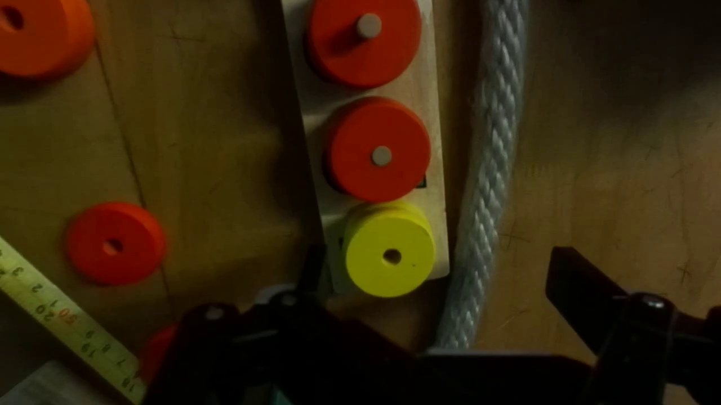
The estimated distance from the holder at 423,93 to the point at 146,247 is 13.1 cm.
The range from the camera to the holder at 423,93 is 15.9 cm.
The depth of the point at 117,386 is 19.2 cm.
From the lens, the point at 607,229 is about 20.2 cm away.
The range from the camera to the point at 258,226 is 18.5 cm.
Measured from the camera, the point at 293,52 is 15.0 cm away.
